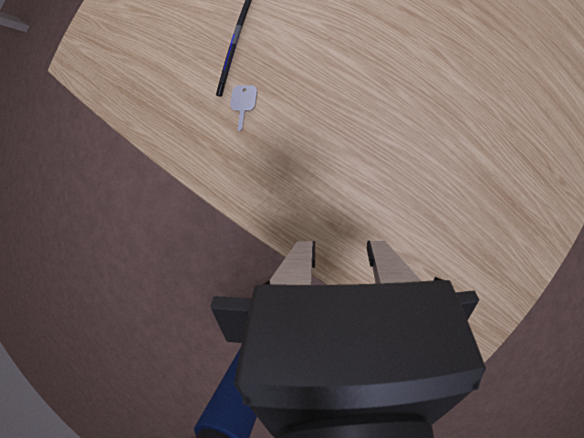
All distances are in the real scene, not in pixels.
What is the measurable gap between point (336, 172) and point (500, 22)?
0.264 m

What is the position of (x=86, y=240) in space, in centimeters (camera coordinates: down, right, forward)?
(11.8, -116.0, 124.7)

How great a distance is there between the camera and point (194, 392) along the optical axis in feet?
4.244

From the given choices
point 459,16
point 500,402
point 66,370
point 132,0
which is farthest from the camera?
point 66,370

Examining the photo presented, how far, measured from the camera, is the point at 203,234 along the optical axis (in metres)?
1.086

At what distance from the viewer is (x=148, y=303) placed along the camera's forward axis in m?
1.221

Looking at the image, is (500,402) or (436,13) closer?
(436,13)

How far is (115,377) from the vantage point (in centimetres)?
144.6

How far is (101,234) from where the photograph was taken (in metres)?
1.212

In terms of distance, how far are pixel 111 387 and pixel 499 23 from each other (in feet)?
8.332

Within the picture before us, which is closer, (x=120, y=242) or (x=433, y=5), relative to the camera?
(x=433, y=5)

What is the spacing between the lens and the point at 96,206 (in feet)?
3.903

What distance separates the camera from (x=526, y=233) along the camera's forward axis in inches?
8.72

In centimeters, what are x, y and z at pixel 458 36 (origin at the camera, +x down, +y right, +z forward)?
(-18.9, 16.6, 20.1)

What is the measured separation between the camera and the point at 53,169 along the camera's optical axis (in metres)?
1.232

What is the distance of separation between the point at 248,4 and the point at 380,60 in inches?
6.05

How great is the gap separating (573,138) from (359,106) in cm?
26.8

